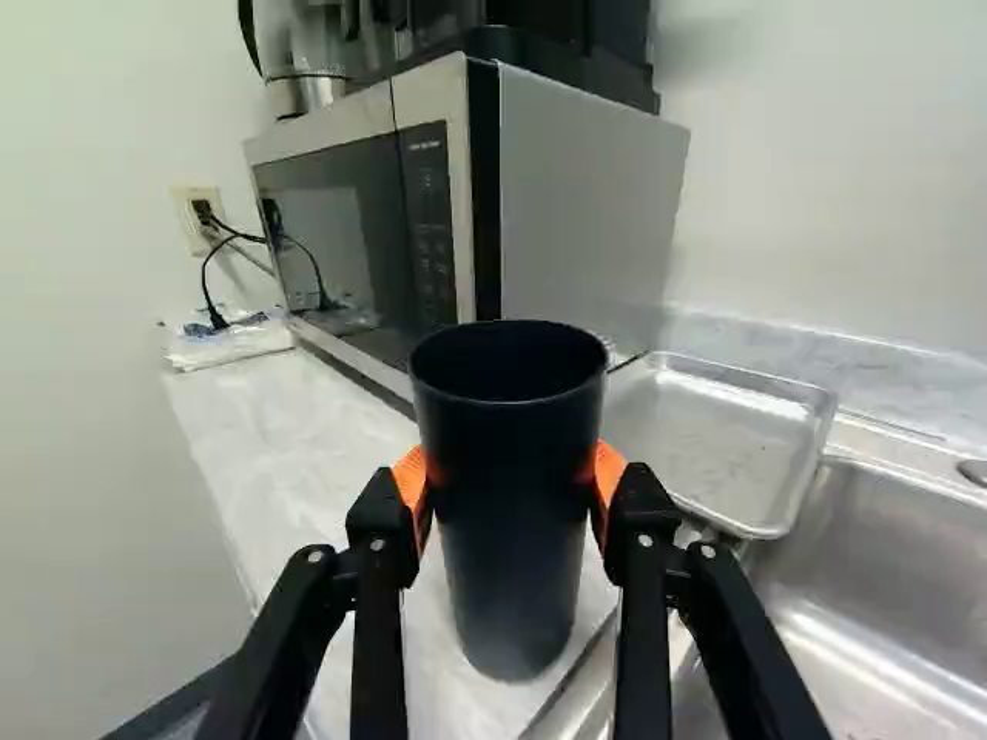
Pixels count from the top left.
Considering only the vertical axis of the image, is the black cup down or up from the microwave at (580,199)? Down
The black cup: which way does the metal tray at (719,432) have to move to get there, right or left? Left
Is the measured width of the black cup above 4cm? Yes
